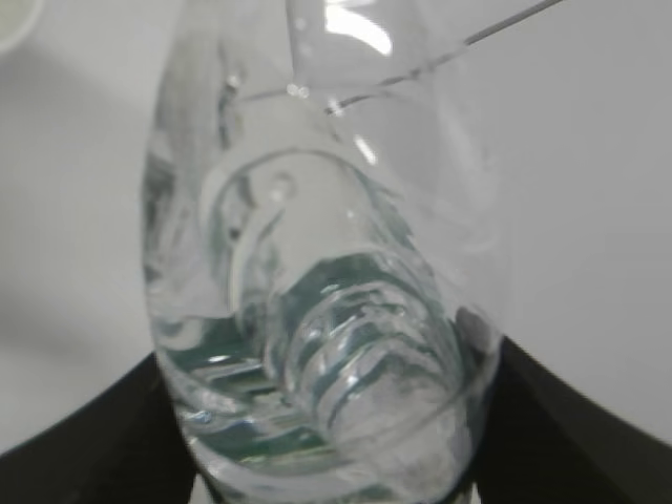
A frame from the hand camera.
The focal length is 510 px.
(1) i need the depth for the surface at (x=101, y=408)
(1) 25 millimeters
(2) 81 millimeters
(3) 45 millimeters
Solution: 2
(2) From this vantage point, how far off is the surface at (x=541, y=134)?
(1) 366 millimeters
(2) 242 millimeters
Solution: 1
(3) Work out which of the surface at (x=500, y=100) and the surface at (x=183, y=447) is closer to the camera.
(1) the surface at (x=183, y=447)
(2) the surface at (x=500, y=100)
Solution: 1
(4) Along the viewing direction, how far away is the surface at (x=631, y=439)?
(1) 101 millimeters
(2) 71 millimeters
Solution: 2
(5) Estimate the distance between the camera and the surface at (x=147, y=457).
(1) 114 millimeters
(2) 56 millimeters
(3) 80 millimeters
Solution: 3
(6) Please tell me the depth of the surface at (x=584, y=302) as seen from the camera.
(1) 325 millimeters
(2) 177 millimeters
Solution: 1
